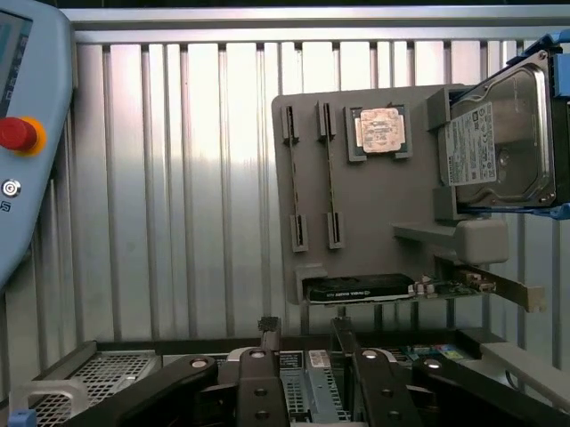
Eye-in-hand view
Judging by depth only, is the point at (506, 173) nearer to the viewer than the point at (277, 19)? Write 1 for yes and 0 for no.

1

Tell me how far into the scene the point at (371, 93) sits, measured from the camera. No need to be exact.

362 millimetres

how far the point at (277, 19) from the point at (527, 140)
No need to be exact.

265 millimetres

How far into the scene is the point at (451, 182), counting from the camera? No need to be exact.

338 millimetres

